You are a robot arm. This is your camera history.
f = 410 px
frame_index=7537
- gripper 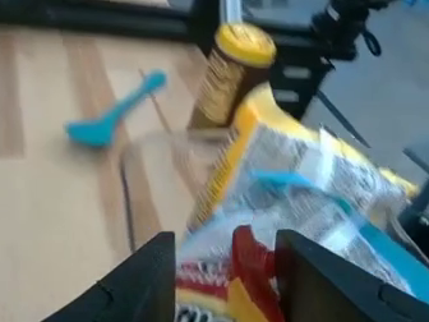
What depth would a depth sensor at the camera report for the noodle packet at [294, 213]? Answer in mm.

161mm

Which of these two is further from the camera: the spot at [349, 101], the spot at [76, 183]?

the spot at [349, 101]

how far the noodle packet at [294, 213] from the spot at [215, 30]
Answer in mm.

427mm

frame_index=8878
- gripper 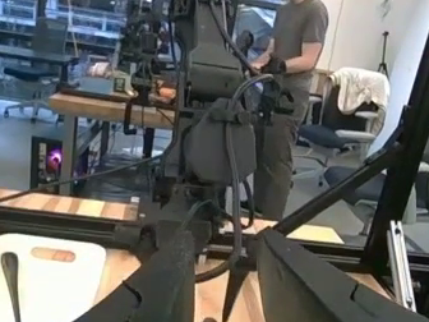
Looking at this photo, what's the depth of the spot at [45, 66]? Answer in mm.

3933mm

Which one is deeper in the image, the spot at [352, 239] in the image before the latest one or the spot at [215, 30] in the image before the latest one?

the spot at [215, 30] in the image before the latest one

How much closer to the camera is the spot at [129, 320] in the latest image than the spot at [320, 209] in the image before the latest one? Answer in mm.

101mm

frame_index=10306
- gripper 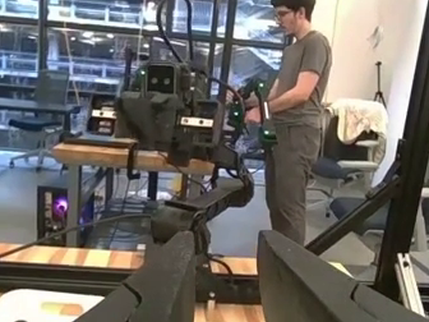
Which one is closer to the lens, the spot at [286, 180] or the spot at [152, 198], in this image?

the spot at [286, 180]

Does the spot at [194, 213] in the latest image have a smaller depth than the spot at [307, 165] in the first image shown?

no

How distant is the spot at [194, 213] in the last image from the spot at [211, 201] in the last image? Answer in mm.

75mm

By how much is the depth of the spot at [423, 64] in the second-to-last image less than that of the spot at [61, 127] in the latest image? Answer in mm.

3319mm

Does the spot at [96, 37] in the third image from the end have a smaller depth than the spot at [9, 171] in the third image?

yes

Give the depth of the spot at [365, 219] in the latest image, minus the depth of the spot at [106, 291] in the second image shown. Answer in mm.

128mm

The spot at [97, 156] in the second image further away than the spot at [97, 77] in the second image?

yes

